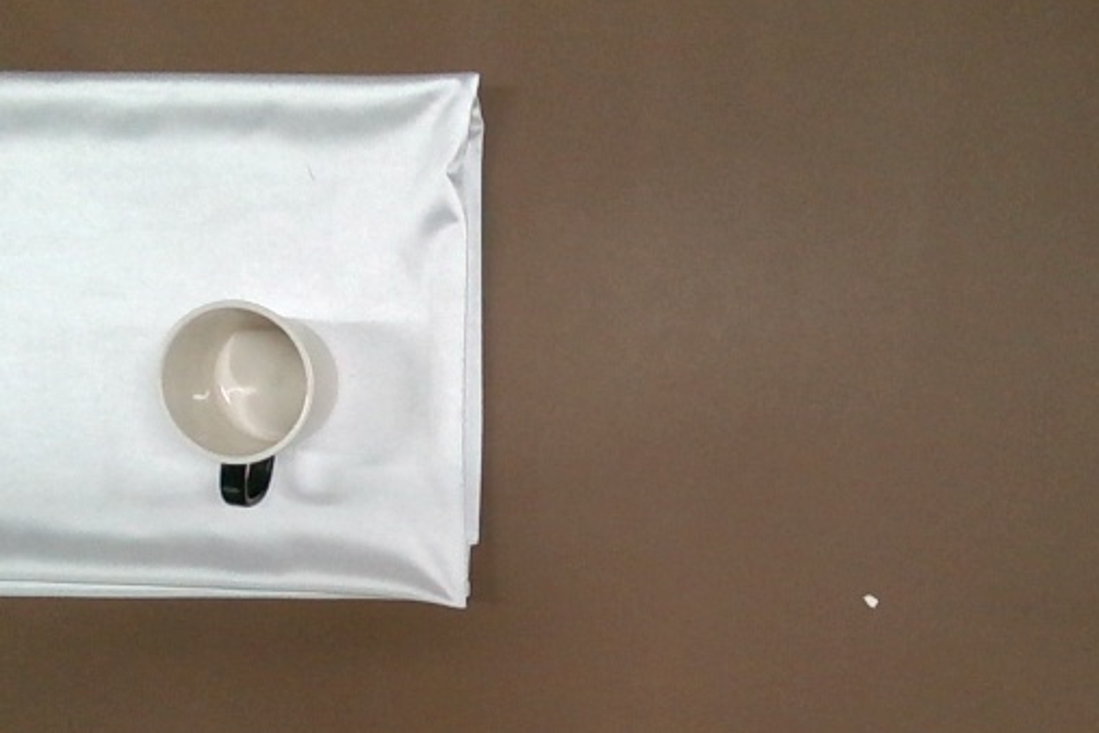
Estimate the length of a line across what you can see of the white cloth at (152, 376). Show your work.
True size ≈ 34.6 cm
Edge pixels: (152, 596), (154, 78)
Size in the image = √((154 − 152)² + (596 − 78)²) = 518 px
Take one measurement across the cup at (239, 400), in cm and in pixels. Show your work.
True size ≈ 10.4 cm
Edge pixels: (163, 357), (297, 433)
Size in the image = √((297 − 163)² + (433 − 357)²) = 154 px
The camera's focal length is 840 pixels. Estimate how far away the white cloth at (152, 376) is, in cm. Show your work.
Distance = focal length × true size ÷ size in the image = 840 × 34.6 ÷ 518 = 56.1 cm
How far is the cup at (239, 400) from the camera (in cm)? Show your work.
Distance = focal length × true size ÷ size in the image = 840 × 10.4 ÷ 154 = 56.7 cm
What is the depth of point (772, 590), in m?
0.586
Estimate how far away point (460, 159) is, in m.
0.540
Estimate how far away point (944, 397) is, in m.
0.568
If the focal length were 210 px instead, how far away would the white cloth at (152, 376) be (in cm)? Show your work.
Distance = focal length × true size ÷ size in the image = 210 × 34.6 ÷ 518 = 14.0 cm
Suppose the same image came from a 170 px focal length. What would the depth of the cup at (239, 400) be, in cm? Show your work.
Distance = focal length × true size ÷ size in the image = 170 × 10.4 ÷ 154 = 11.5 cm
